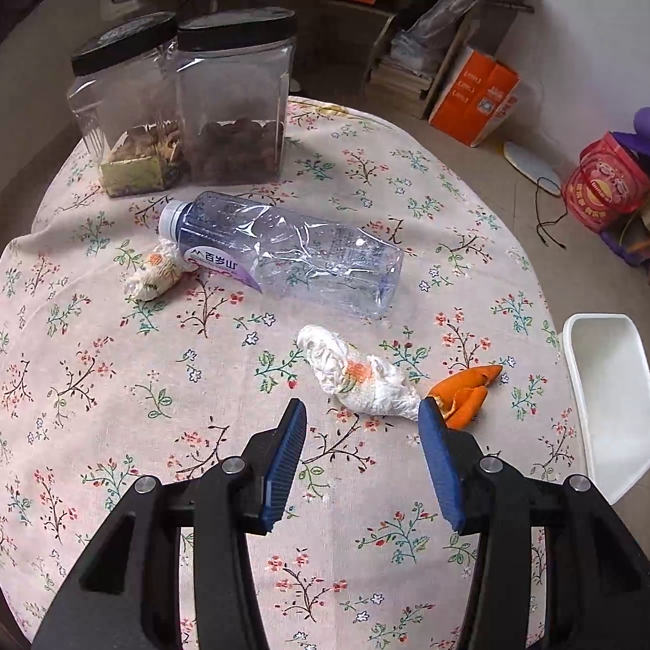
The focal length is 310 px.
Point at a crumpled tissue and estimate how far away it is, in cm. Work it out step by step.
Location: (361, 377)
Edge pixels: (342, 404), (369, 354)
Size in the image = sqrt((369 - 342)^2 + (404 - 354)^2) = 57 px
Physical size: about 3.7 cm
Distance from the camera = focal length * physical size / size in the image = 310 * 3.7 / 57 = 20.1 cm
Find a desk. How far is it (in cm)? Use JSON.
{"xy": [118, 400], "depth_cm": 16.1}
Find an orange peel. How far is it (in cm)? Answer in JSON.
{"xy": [465, 394], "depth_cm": 19.9}
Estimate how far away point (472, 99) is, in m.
0.727
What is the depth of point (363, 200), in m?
0.274
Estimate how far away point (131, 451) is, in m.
0.152
